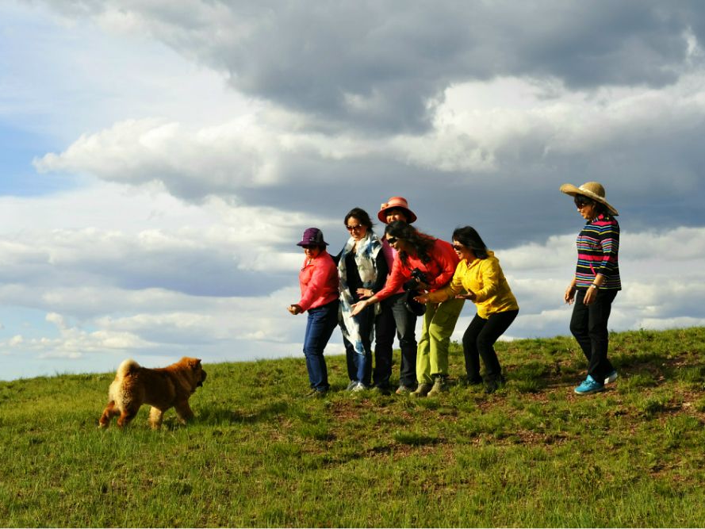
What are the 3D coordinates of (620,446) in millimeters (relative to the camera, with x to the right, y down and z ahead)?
(3617, 2462, 9998)

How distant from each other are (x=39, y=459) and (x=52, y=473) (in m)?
0.74

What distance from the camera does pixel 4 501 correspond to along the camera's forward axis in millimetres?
9117

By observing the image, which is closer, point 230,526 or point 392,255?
point 230,526

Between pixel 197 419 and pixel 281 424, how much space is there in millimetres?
1408

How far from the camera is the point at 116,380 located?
36.8ft

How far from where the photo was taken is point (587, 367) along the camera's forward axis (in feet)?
45.1

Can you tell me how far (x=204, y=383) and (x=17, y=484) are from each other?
649 centimetres

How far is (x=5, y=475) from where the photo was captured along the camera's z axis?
10066mm

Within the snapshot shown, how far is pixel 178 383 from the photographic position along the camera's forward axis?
11619mm

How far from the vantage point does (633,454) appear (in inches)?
383

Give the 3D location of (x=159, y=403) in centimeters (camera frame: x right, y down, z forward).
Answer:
(-293, 210, 1128)

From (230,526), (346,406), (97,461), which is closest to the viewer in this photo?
(230,526)

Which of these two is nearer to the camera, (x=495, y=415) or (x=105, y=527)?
(x=105, y=527)

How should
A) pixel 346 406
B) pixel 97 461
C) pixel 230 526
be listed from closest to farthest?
pixel 230 526 → pixel 97 461 → pixel 346 406

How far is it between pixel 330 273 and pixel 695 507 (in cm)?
662

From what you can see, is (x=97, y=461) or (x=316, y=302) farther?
(x=316, y=302)

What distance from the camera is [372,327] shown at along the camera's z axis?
12755mm

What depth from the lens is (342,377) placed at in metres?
15.2

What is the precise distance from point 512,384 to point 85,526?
7250 millimetres

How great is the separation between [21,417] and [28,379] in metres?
7.18

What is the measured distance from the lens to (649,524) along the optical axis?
794cm

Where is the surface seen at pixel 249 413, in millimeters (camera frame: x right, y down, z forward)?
(-1702, 2464, 12297)
